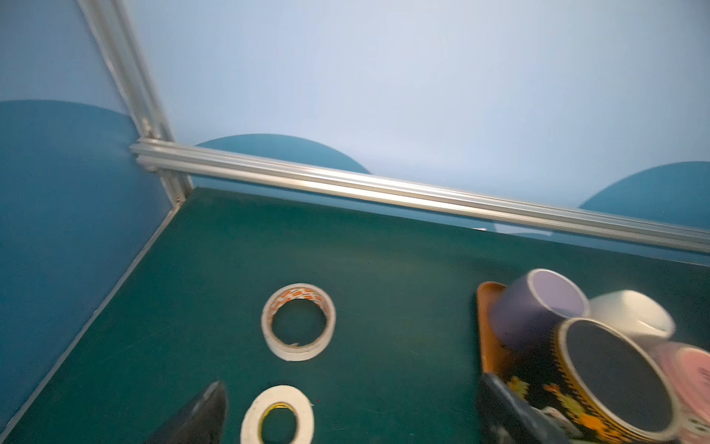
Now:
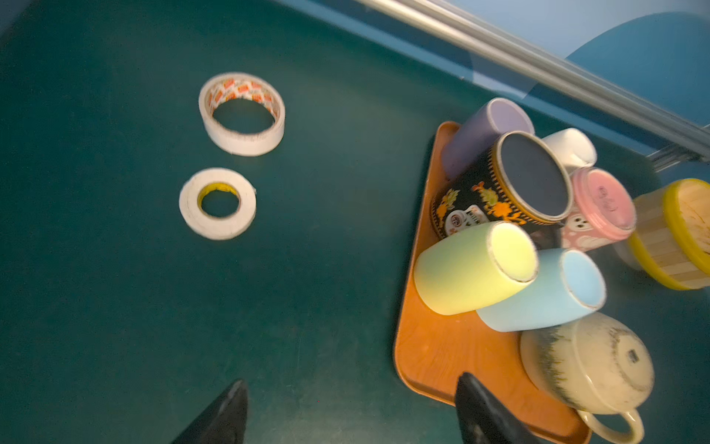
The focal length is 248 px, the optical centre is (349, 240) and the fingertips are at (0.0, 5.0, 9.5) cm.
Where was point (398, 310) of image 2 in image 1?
out of view
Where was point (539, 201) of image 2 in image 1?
[637, 415]
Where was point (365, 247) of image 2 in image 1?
out of view
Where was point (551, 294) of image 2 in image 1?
out of view
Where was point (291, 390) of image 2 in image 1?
out of view
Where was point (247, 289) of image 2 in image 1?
out of view
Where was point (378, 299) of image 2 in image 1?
out of view
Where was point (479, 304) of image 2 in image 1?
out of view
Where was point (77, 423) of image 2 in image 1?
out of view
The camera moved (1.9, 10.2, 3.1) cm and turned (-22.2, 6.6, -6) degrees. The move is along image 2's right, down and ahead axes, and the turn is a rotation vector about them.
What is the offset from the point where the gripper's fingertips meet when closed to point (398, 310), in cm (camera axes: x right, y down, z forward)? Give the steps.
In image 1: out of view, so can't triangulate
Depth ≈ 29.3 cm
Right of the camera ≈ 5.7 cm
Down from the camera ≈ 7.7 cm
From the fingertips = (right, down, depth) - fingertips = (5.7, 7.7, 29.3) - (0.0, 5.0, 9.5) = (5.7, 2.7, 19.8) cm
Between the fingers? no
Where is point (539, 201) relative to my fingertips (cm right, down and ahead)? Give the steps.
In image 1: (637, 415)
Lens distortion: small, but non-square pixels can throw off triangulation
Depth ≈ 24.8 cm
Right of the camera ≈ 19.0 cm
Down from the camera ≈ -3.7 cm
From the fingertips = (right, down, depth) - fingertips = (19.0, -3.7, 24.8) - (0.0, 5.0, 9.5) = (19.0, -8.7, 15.3) cm
Between the fingers? no
